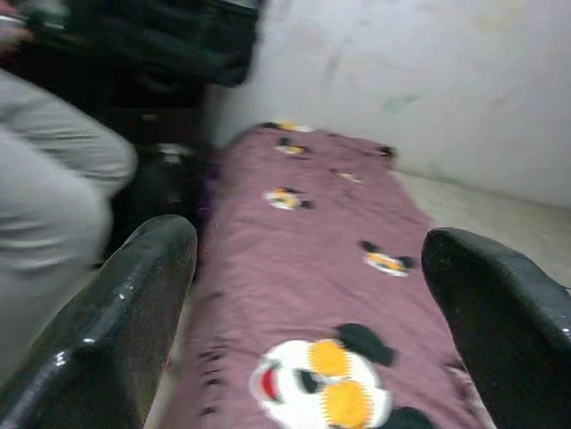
Does pixel [47, 206] appear deeper in the image than pixel [295, 152]? (yes/no)
Answer: No
Does pixel [167, 348] lie farther from the camera than pixel [338, 377]? (yes/no)
Answer: No
Please tell me the depth of pixel [429, 236] as seen from the camera.
Answer: It's roughly 101 millimeters from the lens.
What distance separates pixel [245, 320] from the camera?
Answer: 560 millimeters, roughly.
